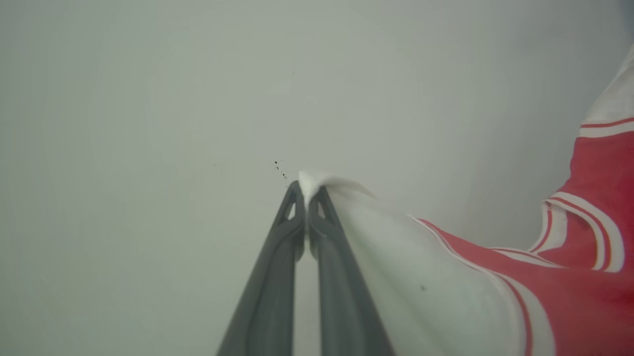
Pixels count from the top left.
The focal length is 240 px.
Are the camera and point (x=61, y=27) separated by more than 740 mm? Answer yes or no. no
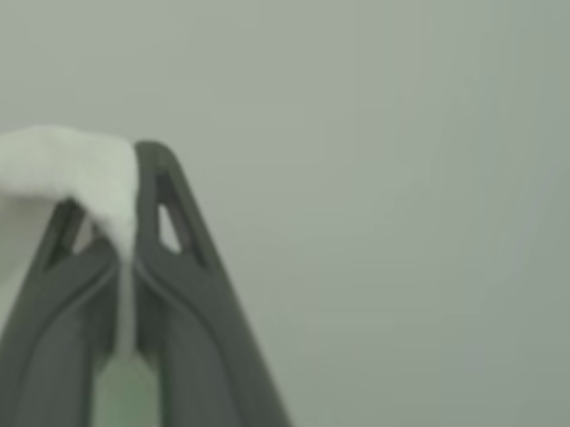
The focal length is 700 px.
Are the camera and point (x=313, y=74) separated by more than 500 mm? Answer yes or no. no
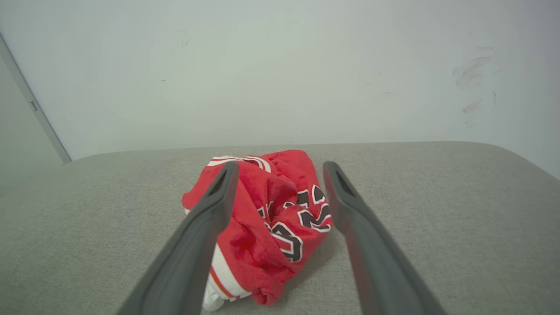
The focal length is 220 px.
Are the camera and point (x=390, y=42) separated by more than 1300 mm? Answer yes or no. no
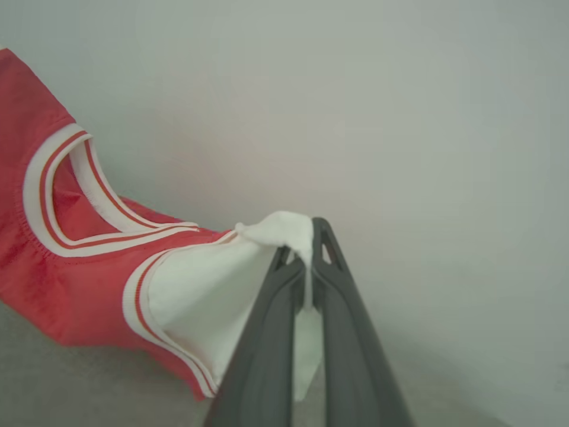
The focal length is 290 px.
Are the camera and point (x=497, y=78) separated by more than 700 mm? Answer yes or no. no
